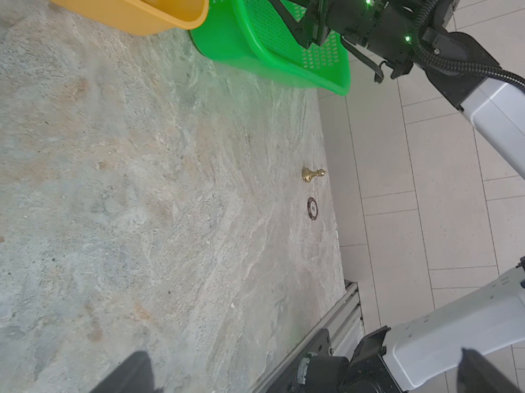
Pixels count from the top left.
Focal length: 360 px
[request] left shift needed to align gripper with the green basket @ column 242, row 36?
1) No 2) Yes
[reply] 2)
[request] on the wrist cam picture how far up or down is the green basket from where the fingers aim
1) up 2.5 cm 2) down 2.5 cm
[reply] 1)
